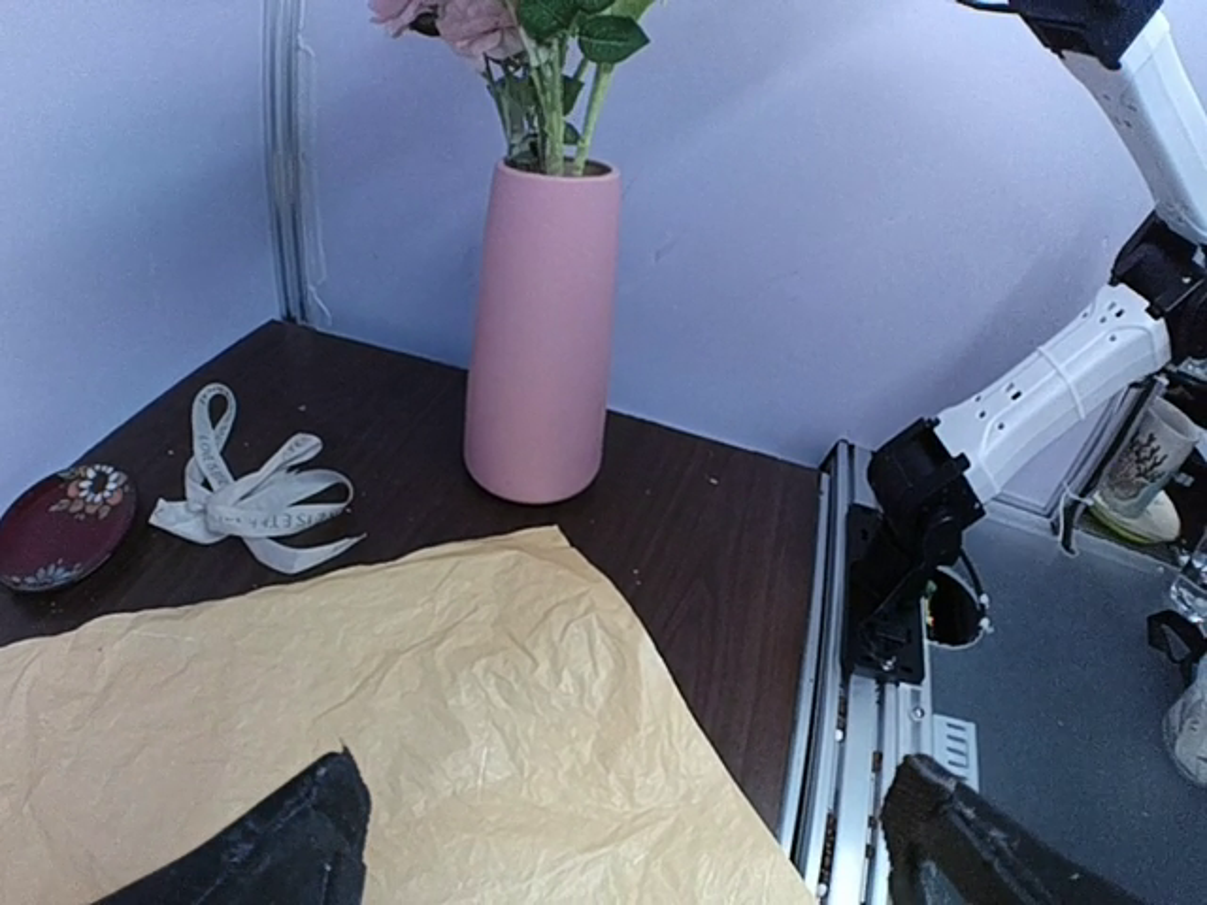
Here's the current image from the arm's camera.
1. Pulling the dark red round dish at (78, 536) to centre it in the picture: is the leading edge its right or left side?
right
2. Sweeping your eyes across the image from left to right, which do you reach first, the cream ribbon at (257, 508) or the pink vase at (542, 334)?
the cream ribbon
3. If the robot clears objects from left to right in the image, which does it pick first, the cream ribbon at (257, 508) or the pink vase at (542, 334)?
the cream ribbon
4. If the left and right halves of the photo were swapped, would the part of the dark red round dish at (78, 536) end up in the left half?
no
